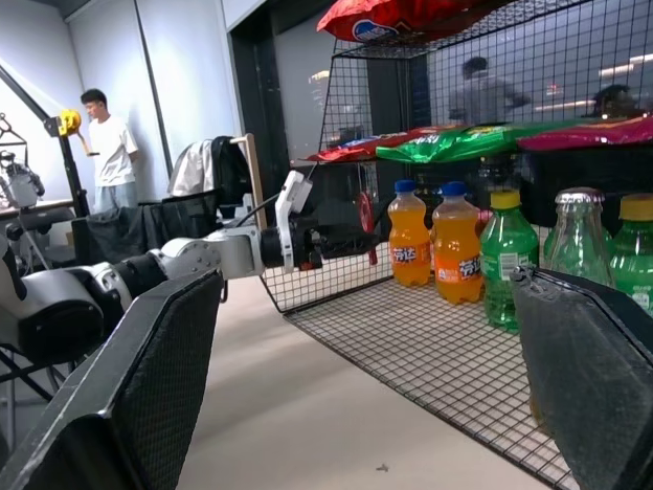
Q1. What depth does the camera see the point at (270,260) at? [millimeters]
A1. 480 mm from the camera.

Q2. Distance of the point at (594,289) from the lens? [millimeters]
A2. Roughly 77 mm from the viewpoint.

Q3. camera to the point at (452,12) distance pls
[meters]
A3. Approximately 0.418 m.

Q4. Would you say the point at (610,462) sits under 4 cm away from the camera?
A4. no

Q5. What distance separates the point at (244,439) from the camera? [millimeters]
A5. The depth is 340 mm.

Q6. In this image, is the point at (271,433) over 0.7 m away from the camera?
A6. no

